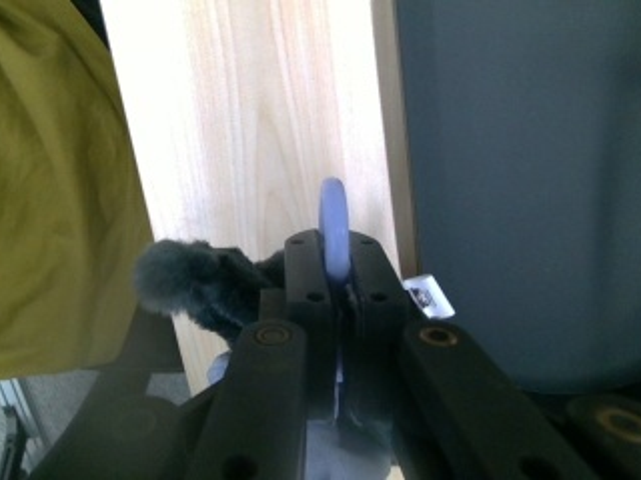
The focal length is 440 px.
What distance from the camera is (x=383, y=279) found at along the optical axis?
0.088 metres

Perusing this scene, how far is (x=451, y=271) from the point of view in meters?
0.229

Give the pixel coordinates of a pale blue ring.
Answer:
(333, 227)

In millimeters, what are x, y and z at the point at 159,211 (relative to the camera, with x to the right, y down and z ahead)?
(-86, -16, 227)

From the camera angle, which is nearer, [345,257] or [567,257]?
[345,257]

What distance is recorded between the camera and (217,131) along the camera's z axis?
0.700 feet

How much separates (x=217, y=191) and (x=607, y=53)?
0.610 ft

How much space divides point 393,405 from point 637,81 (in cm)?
19.4

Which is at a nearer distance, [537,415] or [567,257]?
[537,415]

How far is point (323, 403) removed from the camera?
0.261 ft

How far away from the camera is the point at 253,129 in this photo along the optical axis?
212mm

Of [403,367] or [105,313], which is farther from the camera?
[105,313]

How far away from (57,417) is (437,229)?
4.255 ft

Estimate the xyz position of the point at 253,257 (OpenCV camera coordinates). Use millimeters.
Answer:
(-36, 9, 233)

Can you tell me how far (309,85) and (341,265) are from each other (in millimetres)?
136

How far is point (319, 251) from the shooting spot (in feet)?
0.340

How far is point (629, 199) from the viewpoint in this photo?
0.690ft

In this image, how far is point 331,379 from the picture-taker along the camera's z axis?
0.080m
